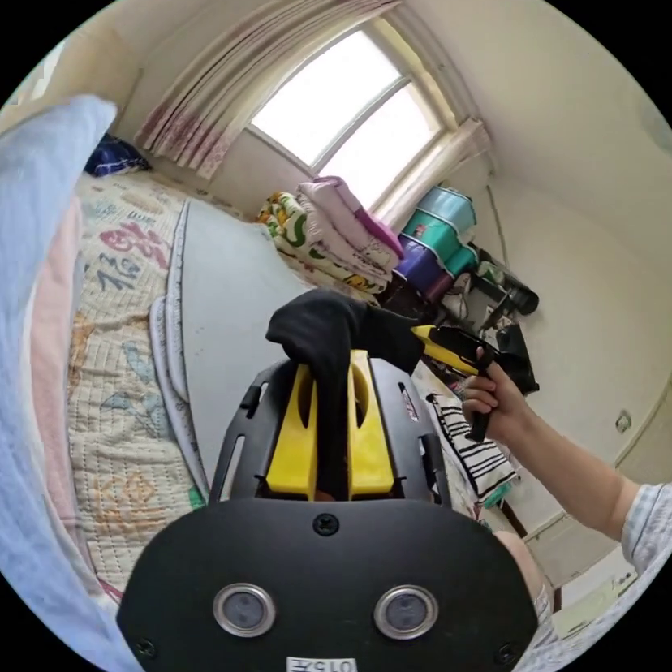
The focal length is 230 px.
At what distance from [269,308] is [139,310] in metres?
0.346

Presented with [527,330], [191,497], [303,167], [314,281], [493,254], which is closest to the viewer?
[191,497]

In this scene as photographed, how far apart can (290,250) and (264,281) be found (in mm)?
698

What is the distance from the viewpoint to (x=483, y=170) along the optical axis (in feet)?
7.907

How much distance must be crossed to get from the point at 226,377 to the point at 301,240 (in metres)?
1.177

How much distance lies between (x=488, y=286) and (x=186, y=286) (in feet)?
8.681

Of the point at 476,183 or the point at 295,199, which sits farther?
the point at 476,183

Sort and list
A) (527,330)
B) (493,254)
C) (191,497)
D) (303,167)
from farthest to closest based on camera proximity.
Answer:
(493,254) > (527,330) > (303,167) > (191,497)

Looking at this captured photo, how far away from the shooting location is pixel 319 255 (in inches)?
55.94

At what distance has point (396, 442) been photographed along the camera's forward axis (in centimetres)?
7.1

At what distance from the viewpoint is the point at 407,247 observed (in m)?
2.218

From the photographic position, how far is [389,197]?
235.3 centimetres

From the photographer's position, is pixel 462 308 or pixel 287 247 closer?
pixel 287 247

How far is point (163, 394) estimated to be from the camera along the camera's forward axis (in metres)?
0.249

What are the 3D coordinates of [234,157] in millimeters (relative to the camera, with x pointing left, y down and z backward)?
(769, -1386, -1330)

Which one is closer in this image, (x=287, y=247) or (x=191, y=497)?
(x=191, y=497)

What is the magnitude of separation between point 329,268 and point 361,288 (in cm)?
38.9

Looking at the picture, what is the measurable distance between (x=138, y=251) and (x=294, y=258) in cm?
106.0

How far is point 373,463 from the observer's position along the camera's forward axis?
2.59 inches

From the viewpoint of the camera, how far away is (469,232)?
7.774 ft

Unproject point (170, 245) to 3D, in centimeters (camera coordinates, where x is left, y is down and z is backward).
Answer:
(48.0, -27.0, -53.2)

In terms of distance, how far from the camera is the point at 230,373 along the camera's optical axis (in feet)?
1.117

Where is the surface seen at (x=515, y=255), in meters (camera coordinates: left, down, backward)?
(-2.291, -1.050, -2.275)
